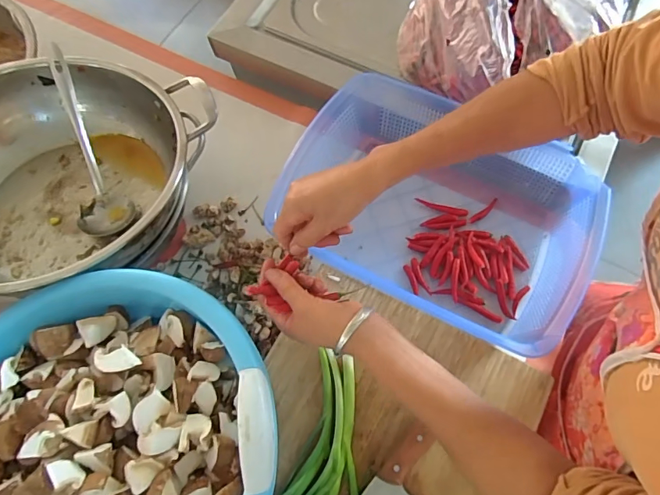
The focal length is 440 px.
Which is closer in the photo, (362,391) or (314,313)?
(314,313)

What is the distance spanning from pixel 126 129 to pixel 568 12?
23.89 inches

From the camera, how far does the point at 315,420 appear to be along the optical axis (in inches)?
21.00

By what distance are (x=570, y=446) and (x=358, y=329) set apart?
10.73 inches

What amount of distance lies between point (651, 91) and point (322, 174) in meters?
0.275

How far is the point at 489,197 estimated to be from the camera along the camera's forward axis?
0.638 metres

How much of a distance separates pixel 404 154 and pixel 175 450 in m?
0.334

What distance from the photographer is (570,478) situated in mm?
314

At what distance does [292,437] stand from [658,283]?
41.9 cm

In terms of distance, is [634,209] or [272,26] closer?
[272,26]

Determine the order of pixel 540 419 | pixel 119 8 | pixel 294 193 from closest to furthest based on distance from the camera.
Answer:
pixel 294 193, pixel 540 419, pixel 119 8

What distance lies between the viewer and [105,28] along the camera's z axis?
0.804 metres

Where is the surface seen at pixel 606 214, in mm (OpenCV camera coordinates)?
(339, -41, 511)

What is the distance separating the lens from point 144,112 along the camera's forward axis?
2.067 feet

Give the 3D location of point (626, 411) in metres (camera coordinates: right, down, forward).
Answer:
(0.168, 0.093, 0.236)

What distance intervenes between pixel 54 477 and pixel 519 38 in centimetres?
67.7

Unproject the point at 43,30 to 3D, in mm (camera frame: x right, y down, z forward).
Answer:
(-506, -387, 822)

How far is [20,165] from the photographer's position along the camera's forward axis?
0.637 metres

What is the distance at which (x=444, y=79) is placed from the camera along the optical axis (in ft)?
1.881

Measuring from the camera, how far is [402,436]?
50.6 centimetres

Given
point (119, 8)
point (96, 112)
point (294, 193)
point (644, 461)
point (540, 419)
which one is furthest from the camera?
point (119, 8)

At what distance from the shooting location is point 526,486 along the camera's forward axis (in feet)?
1.089

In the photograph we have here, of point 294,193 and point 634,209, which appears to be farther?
point 634,209
